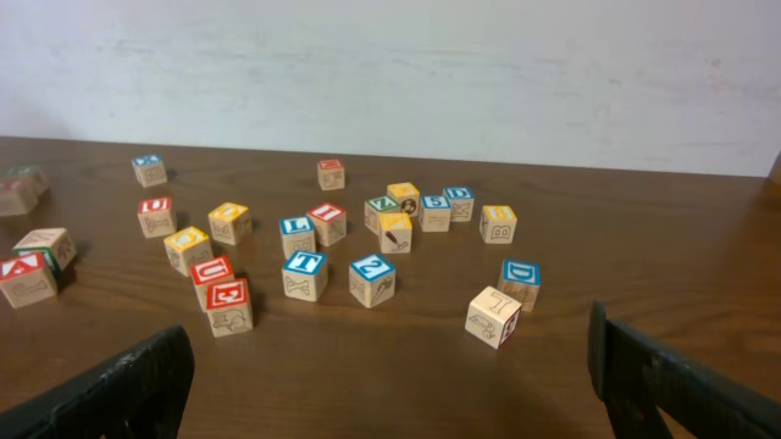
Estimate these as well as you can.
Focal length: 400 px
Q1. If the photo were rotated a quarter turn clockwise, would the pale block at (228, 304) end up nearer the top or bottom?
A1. top

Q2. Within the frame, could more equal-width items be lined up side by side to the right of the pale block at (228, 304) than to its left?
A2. yes

